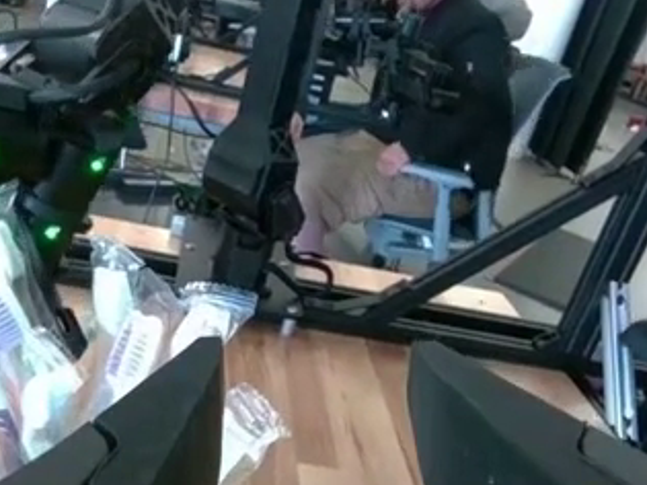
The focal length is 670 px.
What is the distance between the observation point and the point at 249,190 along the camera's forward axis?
582 mm

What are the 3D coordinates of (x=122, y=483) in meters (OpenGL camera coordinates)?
(-0.019, -0.023, -0.060)

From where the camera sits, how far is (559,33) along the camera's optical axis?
401.8cm

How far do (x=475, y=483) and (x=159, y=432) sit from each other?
0.129ft

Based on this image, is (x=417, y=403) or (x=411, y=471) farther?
(x=411, y=471)

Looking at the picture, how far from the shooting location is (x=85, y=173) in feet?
1.383

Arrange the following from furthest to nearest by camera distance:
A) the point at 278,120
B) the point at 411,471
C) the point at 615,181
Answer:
the point at 615,181
the point at 278,120
the point at 411,471

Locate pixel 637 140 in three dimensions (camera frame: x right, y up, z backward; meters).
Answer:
(0.289, 0.094, -0.651)

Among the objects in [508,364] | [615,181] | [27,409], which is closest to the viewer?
[27,409]

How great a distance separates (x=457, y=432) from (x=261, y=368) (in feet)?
1.686

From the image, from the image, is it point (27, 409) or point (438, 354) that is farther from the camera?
point (27, 409)

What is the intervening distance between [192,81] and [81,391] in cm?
150.3

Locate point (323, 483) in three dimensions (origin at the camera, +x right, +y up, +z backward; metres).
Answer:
(-0.001, -0.172, -0.471)

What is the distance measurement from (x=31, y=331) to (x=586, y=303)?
59.7 centimetres

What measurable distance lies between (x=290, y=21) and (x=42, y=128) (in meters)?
0.242

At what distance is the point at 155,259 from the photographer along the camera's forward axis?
0.679m

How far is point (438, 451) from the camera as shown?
93 millimetres

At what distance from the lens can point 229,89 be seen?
1654 mm

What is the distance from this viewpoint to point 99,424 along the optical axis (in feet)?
0.240

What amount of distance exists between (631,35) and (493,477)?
4.417m

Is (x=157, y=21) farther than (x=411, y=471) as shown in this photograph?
No

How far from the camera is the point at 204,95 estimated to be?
1655 millimetres

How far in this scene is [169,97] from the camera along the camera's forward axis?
1.646m
